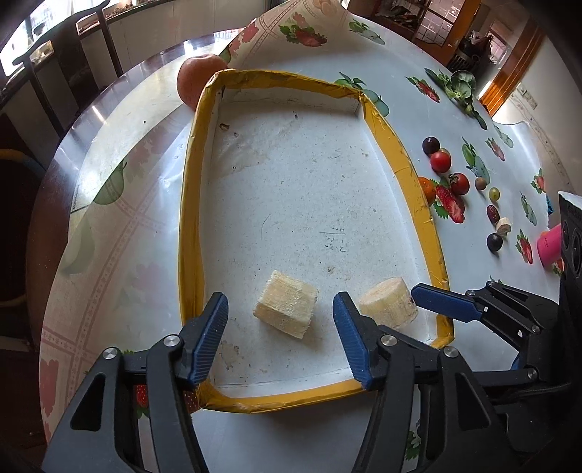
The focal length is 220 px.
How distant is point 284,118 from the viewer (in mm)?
230

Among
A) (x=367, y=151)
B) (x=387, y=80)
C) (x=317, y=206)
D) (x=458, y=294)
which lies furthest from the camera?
(x=387, y=80)

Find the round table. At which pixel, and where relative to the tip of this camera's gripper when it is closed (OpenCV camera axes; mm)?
(109, 152), offset (-241, -157, 101)

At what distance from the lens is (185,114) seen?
0.227 meters

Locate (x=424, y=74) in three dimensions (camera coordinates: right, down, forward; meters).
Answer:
(0.327, -0.371, 0.321)

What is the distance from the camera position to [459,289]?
0.180 metres

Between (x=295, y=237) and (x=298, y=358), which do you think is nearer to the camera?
(x=298, y=358)

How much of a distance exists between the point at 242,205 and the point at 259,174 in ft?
0.119

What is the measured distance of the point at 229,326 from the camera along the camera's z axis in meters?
0.143

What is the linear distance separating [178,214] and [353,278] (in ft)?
0.506

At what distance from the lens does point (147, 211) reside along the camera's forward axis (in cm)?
17.2

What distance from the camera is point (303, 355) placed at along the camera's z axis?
0.462 feet

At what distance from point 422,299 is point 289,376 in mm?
112

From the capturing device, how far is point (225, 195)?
18.2 cm

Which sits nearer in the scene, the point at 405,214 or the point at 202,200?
the point at 202,200

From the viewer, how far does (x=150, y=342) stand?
134 millimetres

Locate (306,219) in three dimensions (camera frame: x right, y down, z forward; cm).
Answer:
(2.2, -1.6, 18.4)

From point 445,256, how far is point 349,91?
227 mm
